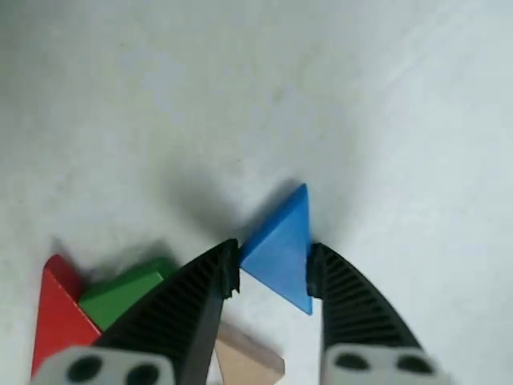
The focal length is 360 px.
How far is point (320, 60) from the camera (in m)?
0.10
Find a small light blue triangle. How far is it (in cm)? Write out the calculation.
Position in the image: (282, 241)
Endpoints: (239, 251), (309, 249)
Apparent span = sqrt((309 - 239)**2 + (251 - 249)**2) = 70 px
Real span ~ 2.3 cm
Depth = focal length * real span / apparent span = 360 * 2.3 / 70 = 11.8 cm
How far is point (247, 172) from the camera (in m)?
0.11
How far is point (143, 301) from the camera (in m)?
0.09
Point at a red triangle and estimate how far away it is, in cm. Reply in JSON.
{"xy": [56, 315], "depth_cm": 13.0}
